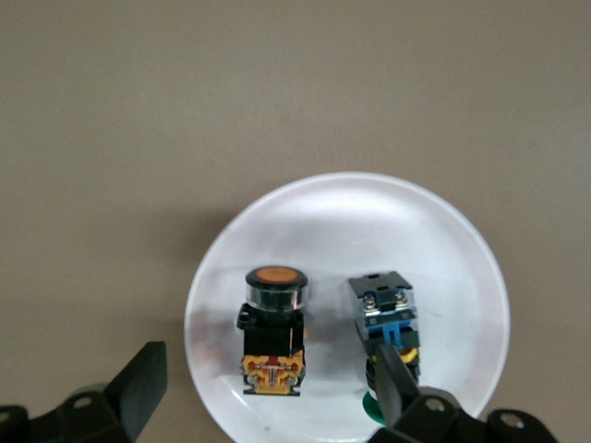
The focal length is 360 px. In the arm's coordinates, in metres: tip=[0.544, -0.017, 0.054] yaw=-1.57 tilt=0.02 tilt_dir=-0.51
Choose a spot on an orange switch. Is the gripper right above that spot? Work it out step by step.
Orange switch: at (273, 330)
Where the gripper would land: (276, 332)
Error right in the picture ~ -0.001 m
Error up in the picture ~ 0.001 m
Picture right, in the arm's axes = (cos(yaw), sin(yaw)) = (cos(-1.57), sin(-1.57)) = (0.001, -1.000)
Picture up, in the arm's axes = (-sin(yaw), cos(yaw)) = (1.000, 0.001)
Move = error right * picture right + error up * picture up = -0.001 * (0.001, -1.000) + 0.001 * (1.000, 0.001) = (0.001, 0.001) m
Target = tip + move = (0.544, -0.017) + (0.001, 0.001) = (0.545, -0.016) m
Length of the move = sqrt(0.001**2 + 0.001**2) = 0.001 m
Lined up (within 0.02 m)? 0.001 < 0.02, so yes
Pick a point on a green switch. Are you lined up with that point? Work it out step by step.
Green switch: at (388, 332)
Where the gripper would land: (276, 332)
Error right in the picture ~ 0.059 m
Error up in the picture ~ -0.001 m
Picture right, in the arm's axes = (cos(yaw), sin(yaw)) = (cos(-1.57), sin(-1.57)) = (0.001, -1.000)
Picture up, in the arm's axes = (-sin(yaw), cos(yaw)) = (1.000, 0.001)
Move = error right * picture right + error up * picture up = 0.059 * (0.001, -1.000) + (-0.001) * (1.000, 0.001) = (-0.001, -0.059) m
Target = tip + move = (0.544, -0.017) + (-0.001, -0.059) = (0.543, -0.076) m
Length of the move = sqrt((-0.001)**2 + (-0.059)**2) = 0.059 m
Lined up (within 0.02 m)? 0.059 >= 0.02, so no
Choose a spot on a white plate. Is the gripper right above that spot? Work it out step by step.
White plate: at (443, 240)
Where the gripper would land: (276, 332)
Error right in the picture ~ 0.098 m
Error up in the picture ~ 0.044 m
Picture right, in the arm's axes = (cos(yaw), sin(yaw)) = (cos(-1.57), sin(-1.57)) = (0.001, -1.000)
Picture up, in the arm's axes = (-sin(yaw), cos(yaw)) = (1.000, 0.001)
Move = error right * picture right + error up * picture up = 0.098 * (0.001, -1.000) + 0.044 * (1.000, 0.001) = (0.044, -0.098) m
Target = tip + move = (0.544, -0.017) + (0.044, -0.098) = (0.588, -0.115) m
Length of the move = sqrt(0.044**2 + (-0.098)**2) = 0.107 m
Lined up (within 0.02 m)? 0.107 >= 0.02, so no
